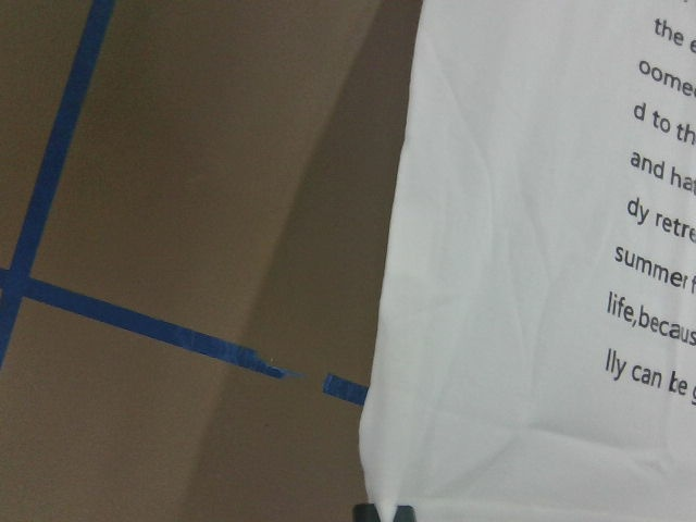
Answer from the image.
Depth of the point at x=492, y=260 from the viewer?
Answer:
216 millimeters
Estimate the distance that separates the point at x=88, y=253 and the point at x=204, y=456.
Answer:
114 millimeters
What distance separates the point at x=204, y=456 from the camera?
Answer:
250 millimeters
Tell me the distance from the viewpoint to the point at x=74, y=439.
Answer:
246 millimeters
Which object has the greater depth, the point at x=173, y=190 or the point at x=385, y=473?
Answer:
the point at x=173, y=190
